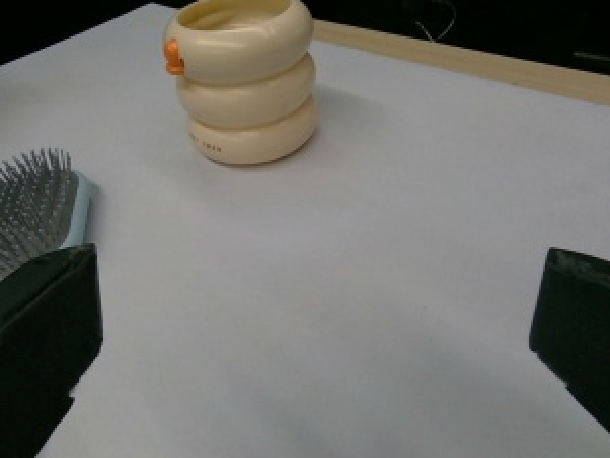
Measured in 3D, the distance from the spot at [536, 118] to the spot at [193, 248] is 273 mm.
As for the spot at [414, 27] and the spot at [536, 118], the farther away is the spot at [414, 27].
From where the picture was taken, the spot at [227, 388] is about 205 mm away.
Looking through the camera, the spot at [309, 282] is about 247 mm away.
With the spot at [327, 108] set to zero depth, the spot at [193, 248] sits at -109 mm.
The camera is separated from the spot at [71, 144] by 373 mm.
